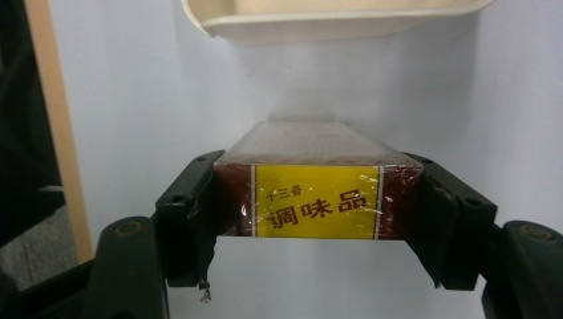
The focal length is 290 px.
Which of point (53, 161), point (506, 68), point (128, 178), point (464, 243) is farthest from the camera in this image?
point (53, 161)

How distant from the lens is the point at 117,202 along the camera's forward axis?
234 millimetres

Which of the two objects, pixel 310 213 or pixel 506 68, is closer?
pixel 310 213

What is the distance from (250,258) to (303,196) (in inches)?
7.34

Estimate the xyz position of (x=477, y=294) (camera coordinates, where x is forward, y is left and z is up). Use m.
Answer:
(0.232, -0.159, -0.110)

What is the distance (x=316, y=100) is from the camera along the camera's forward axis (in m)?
0.207

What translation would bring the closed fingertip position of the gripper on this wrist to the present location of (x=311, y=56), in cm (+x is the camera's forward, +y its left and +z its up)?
(8.8, -1.2, 7.8)

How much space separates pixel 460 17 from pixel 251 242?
0.721 feet

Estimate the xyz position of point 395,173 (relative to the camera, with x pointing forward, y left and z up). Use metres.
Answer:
(0.072, -0.028, -0.004)

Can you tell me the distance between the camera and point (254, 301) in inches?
9.76

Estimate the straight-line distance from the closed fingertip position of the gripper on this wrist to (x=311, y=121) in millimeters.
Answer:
105

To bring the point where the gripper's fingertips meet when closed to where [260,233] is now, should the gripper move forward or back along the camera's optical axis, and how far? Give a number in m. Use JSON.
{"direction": "back", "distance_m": 0.039}

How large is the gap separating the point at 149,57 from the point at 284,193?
0.611 feet

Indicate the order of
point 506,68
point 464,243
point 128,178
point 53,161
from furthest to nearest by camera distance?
point 53,161 > point 128,178 > point 506,68 > point 464,243

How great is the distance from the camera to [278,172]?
0.070m

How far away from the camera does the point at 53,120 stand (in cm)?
23.7

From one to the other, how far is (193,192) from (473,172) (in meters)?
0.217

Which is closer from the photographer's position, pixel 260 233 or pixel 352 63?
pixel 260 233

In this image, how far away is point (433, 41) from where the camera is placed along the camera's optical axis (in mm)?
193

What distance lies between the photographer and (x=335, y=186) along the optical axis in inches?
2.76

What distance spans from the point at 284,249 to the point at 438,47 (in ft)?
0.611

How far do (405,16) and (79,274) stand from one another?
5.11 inches

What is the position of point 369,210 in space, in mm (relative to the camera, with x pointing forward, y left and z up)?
(72, -22, -13)

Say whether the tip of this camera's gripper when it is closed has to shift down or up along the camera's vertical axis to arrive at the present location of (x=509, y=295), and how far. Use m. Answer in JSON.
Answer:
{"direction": "down", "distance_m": 0.021}

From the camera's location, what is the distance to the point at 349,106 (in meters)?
0.206

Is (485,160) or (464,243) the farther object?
(485,160)

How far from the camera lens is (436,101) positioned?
0.202 meters
